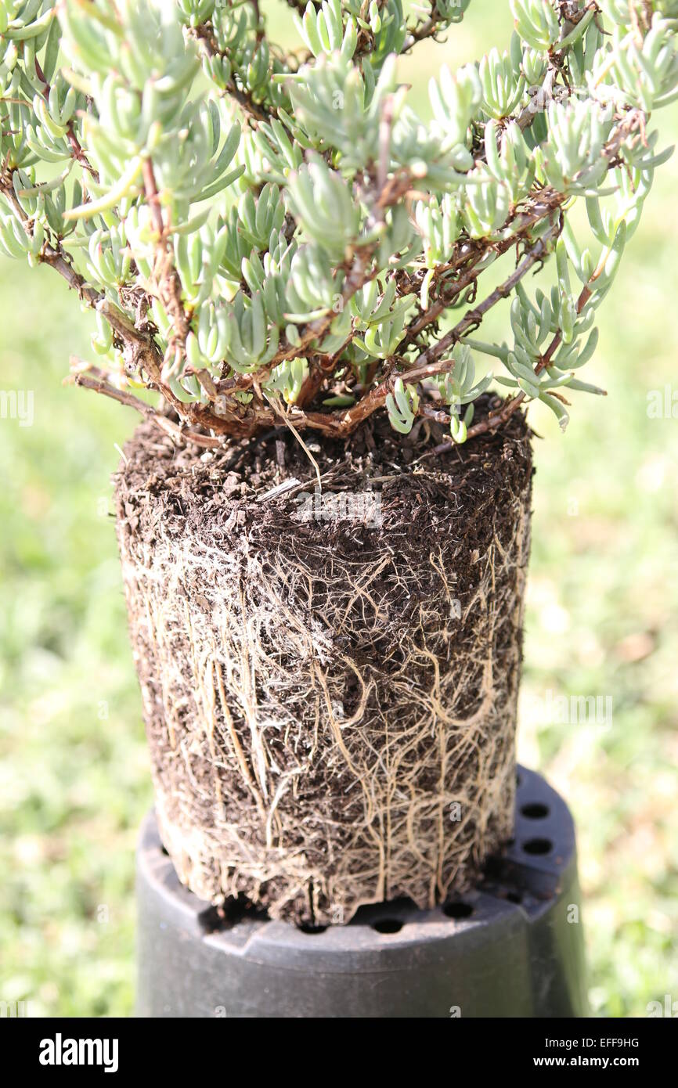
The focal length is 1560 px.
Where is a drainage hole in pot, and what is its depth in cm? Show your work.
Position in the image: (229, 915)
Edges: (198, 922), (265, 911)
Span in pixels = √((265 − 198)² + (922 − 911)²) = 68 px
Actual span ≈ 2.1 cm
Distance = focal length × actual span / span in pixels = 1560 × 2.1 / 68 = 48.2 cm
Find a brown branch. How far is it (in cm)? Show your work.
Position in the image: (141, 408)
Edges: (69, 374), (217, 446)
Span in pixels = √((217 − 69)² + (446 − 374)²) = 165 px
Actual span ≈ 4.8 cm
Distance = focal length × actual span / span in pixels = 1560 × 4.8 / 165 = 45.4 cm
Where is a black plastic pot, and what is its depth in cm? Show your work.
Position in the image: (379, 942)
Edges: (141, 967), (578, 922)
Span in pixels = √((578 − 141)² + (967 − 922)²) = 439 px
Actual span ≈ 13.5 cm
Distance = focal length × actual span / span in pixels = 1560 × 13.5 / 439 = 48.0 cm
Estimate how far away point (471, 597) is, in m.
0.452
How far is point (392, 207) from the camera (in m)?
0.365
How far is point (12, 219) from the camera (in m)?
0.416
